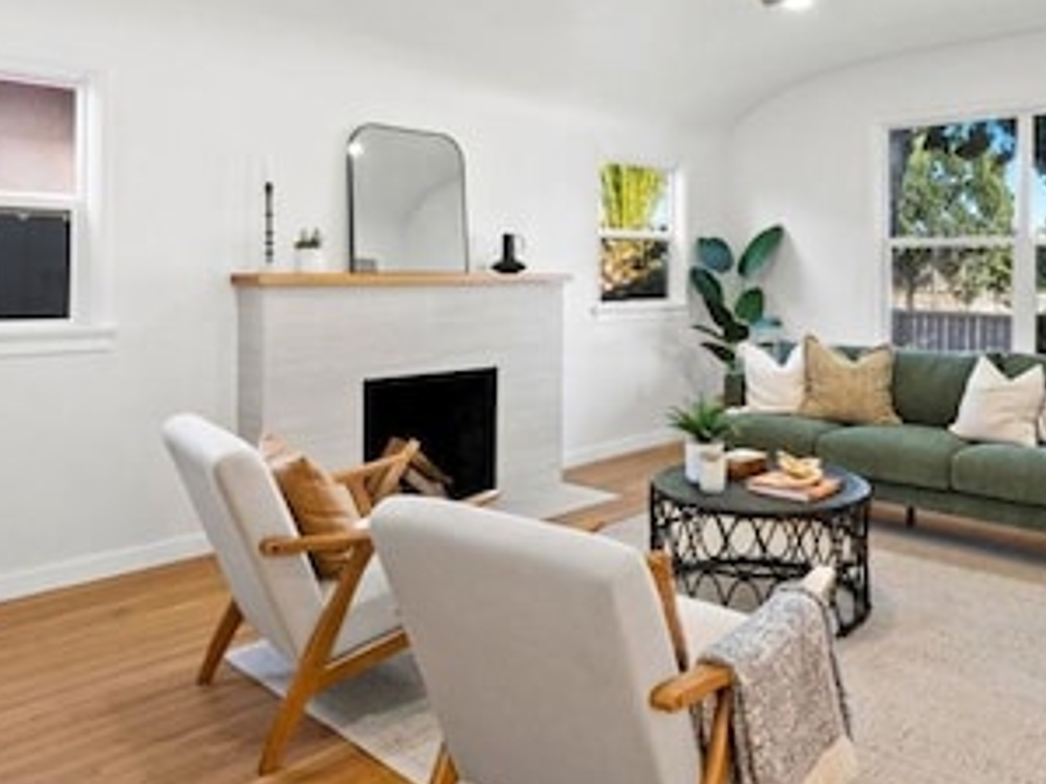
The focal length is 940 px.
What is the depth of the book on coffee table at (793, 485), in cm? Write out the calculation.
Edges: (746, 482), (838, 489)
Physical size ≈ 34.2 cm
Size in the image = √((838 - 746)² + (489 - 482)²) = 92 px
Distance = focal length × physical size / size in the image = 940 × 34.2 / 92 = 349.4 cm
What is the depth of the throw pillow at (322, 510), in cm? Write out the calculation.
Edges: (285, 456), (337, 580)
Physical size ≈ 38.8 cm
Size in the image = √((337 - 285)² + (580 - 456)²) = 134 px
Distance = focal length × physical size / size in the image = 940 × 38.8 / 134 = 272.2 cm
